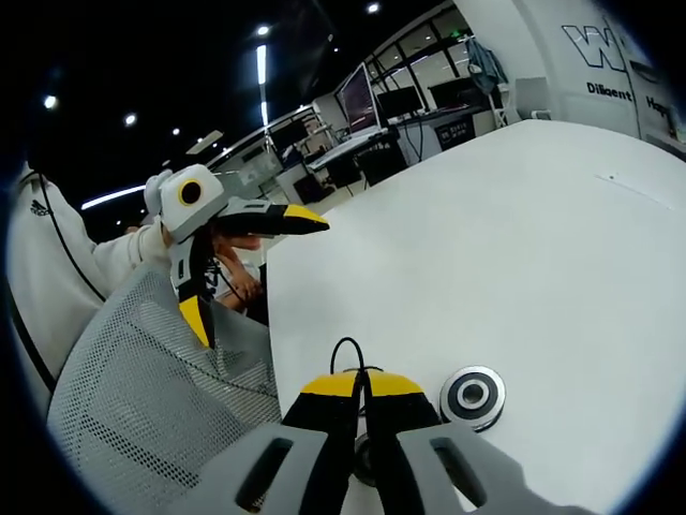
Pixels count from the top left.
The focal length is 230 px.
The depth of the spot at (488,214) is ten inches.
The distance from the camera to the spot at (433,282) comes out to nine inches.
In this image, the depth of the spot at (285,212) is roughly nine inches.
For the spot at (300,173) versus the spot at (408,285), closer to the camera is the spot at (408,285).
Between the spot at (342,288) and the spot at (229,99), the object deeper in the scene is the spot at (229,99).
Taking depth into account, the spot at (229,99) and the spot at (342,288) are one hundred eighty-three inches apart.
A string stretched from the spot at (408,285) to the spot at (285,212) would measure six inches.
